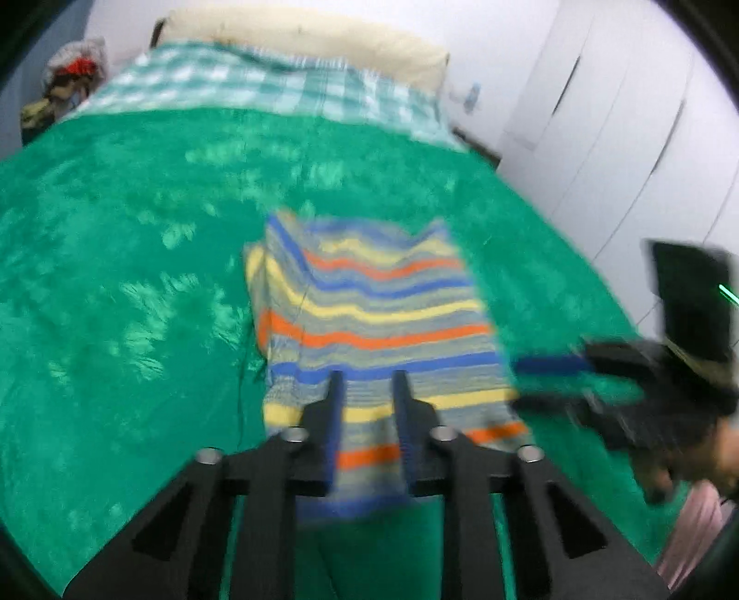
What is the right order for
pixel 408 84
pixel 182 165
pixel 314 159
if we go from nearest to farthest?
1. pixel 182 165
2. pixel 314 159
3. pixel 408 84

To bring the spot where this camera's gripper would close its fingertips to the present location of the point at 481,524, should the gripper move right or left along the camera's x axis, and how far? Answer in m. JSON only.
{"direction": "right", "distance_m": 0.026}

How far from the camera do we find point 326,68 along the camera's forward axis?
38.17 inches

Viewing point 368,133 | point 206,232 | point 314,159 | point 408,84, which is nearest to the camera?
point 206,232

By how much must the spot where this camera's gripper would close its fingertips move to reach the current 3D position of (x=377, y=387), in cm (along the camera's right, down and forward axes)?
(0.9, 1.5, 4.0)

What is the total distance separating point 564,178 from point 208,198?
165.9 cm

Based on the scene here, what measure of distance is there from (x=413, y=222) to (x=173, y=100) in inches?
40.65

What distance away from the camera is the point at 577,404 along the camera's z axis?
0.10m

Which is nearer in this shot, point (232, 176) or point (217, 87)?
point (232, 176)

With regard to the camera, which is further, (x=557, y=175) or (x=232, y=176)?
(x=557, y=175)

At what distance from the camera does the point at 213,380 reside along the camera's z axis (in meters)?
0.16

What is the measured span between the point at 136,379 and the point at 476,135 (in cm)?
216.8

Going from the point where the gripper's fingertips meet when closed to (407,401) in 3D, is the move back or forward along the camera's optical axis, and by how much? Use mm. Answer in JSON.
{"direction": "back", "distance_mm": 28}

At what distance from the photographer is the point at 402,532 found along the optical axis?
12.6 cm

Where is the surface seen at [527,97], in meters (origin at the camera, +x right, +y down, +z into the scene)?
(1.119, -1.424, 1.301)

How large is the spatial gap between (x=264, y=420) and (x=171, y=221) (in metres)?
0.23

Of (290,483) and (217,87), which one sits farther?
(217,87)

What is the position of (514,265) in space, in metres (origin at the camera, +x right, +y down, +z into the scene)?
(0.227, -0.061, 0.383)

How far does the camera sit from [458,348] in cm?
19.3

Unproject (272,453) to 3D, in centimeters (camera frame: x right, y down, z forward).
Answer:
(-2.6, 4.2, 7.0)

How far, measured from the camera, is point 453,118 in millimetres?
1535

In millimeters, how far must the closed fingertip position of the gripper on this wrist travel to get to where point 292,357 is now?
60

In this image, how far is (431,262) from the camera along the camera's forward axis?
249 millimetres

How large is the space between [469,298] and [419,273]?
0.161 ft

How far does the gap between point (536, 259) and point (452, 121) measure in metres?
1.64

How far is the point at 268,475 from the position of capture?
0.202ft

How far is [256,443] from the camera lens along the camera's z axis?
0.471ft
